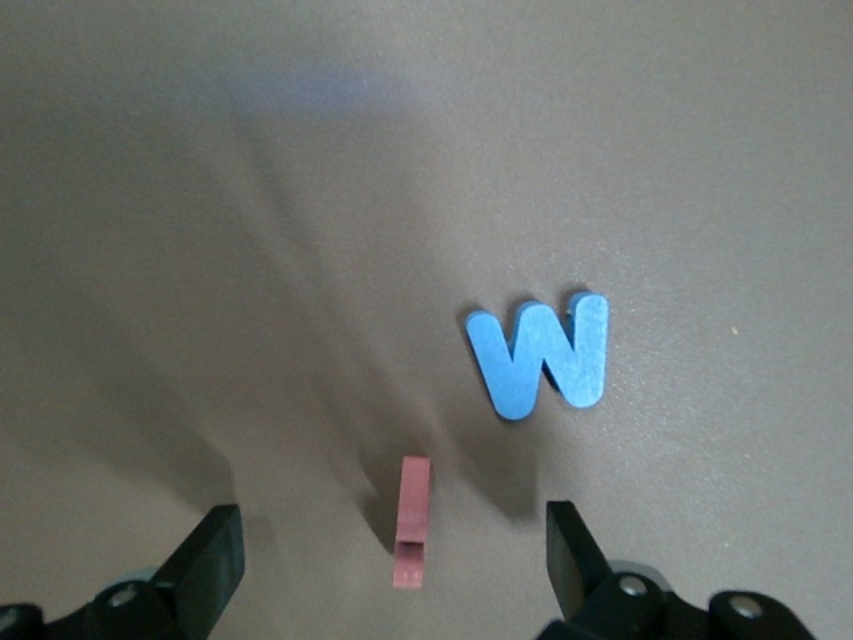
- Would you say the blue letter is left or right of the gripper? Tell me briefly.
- Right, that's it.
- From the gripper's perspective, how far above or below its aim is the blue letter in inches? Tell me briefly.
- Should be 2.1 inches up.
